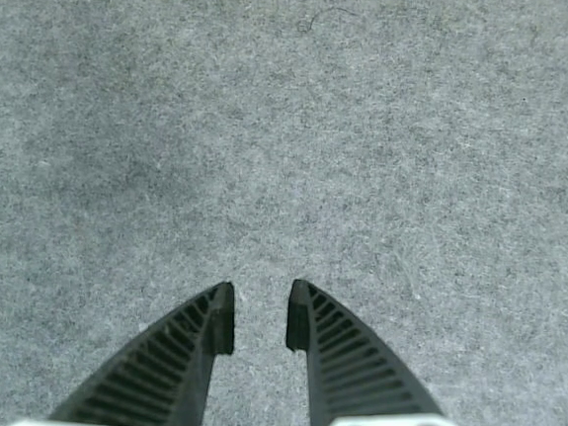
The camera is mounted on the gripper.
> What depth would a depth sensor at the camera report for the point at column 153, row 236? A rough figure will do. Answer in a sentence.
In this image, the depth of the point at column 153, row 236 is roughly 24cm.
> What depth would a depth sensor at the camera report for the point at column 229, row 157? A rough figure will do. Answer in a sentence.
In this image, the depth of the point at column 229, row 157 is roughly 26cm.
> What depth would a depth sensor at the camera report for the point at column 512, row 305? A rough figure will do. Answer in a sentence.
In this image, the depth of the point at column 512, row 305 is roughly 23cm.
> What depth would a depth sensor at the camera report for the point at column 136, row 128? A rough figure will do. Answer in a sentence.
In this image, the depth of the point at column 136, row 128 is roughly 26cm.
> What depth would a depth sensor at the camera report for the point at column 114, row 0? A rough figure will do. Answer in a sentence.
In this image, the depth of the point at column 114, row 0 is roughly 28cm.
